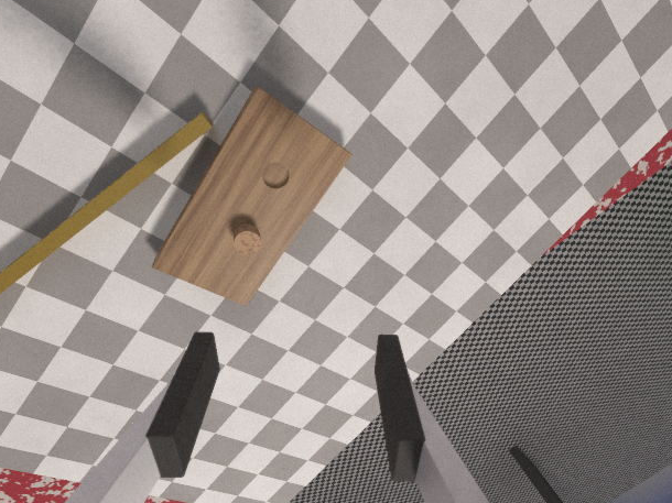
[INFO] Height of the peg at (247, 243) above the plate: 1.1 cm
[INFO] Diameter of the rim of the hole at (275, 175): 1.6 cm
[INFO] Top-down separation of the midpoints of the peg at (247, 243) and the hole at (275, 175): 4.3 cm
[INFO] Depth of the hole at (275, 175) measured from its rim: 0.3 cm
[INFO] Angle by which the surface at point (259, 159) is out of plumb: 90°
